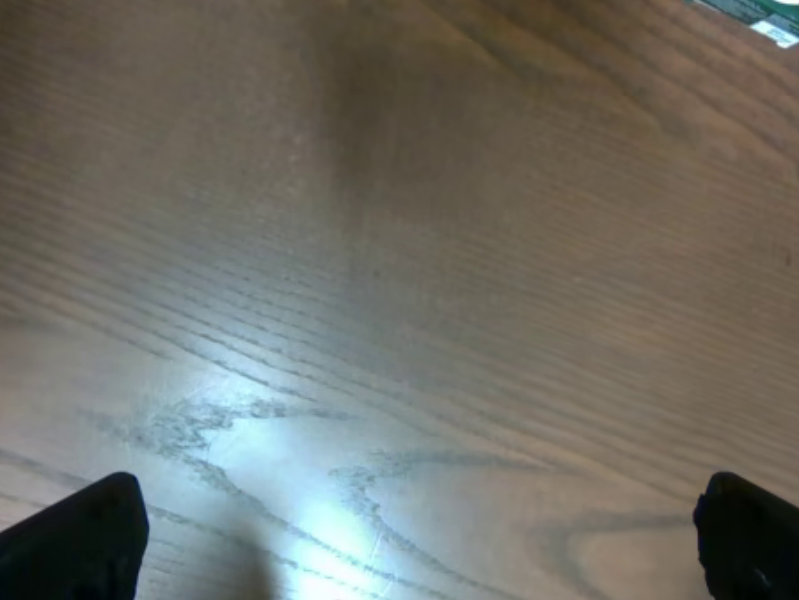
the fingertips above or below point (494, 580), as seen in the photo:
above
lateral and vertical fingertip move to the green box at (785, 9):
6.6 inches to the right, then 3.1 inches up
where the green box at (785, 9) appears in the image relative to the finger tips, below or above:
above
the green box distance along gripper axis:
8.6 inches
